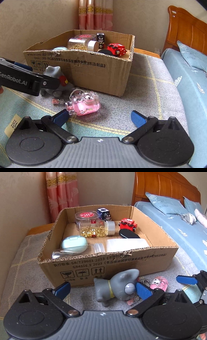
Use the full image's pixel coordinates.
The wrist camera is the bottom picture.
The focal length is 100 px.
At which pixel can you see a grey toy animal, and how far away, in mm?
[116, 285], 132 mm

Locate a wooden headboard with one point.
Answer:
[165,187]

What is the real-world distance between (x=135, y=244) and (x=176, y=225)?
80.8cm

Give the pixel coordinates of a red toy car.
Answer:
(128, 224)

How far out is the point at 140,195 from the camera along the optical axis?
1.050 metres

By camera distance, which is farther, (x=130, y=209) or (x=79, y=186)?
(x=79, y=186)

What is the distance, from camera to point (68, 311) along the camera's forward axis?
0.195 ft

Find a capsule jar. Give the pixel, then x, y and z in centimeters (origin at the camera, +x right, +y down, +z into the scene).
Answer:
(96, 230), at (-1.9, -6.6, 25.2)

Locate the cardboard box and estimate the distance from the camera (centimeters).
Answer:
(117, 262), 15.2 centimeters

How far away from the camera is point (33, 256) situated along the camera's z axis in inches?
8.95

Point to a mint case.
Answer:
[74, 245]

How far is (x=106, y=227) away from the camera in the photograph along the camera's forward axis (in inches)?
9.97

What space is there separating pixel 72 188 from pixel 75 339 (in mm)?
999

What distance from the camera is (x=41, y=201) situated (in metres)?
0.463

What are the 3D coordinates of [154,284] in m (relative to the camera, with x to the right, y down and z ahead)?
(0.092, 0.052, 0.163)

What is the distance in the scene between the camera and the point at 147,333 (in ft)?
0.127

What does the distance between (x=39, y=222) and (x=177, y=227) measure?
3.259ft

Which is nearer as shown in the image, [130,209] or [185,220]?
[130,209]

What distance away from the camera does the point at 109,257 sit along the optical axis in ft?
0.460

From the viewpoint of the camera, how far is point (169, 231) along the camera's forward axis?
680 millimetres

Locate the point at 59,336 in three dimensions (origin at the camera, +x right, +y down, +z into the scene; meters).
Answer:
(-0.022, 0.041, 0.036)

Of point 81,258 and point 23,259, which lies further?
point 23,259

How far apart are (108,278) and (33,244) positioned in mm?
257
